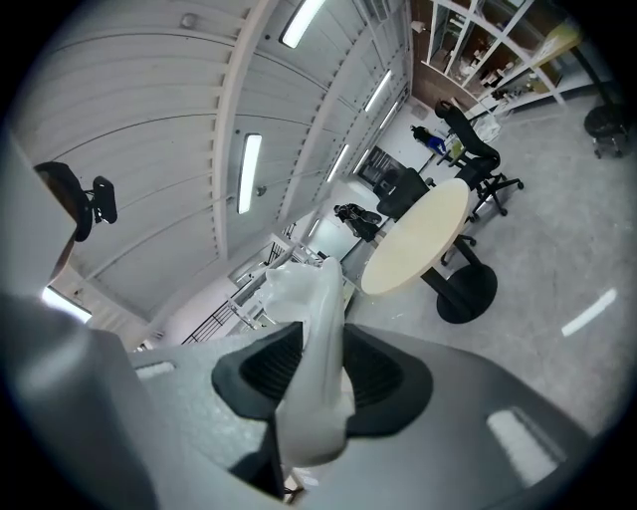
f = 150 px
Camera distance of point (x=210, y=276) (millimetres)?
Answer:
2292 mm
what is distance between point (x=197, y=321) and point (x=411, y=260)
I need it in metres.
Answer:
7.811 m
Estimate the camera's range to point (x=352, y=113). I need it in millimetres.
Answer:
2799 mm
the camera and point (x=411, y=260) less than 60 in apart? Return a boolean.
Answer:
True
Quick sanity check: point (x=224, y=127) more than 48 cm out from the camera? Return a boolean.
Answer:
True
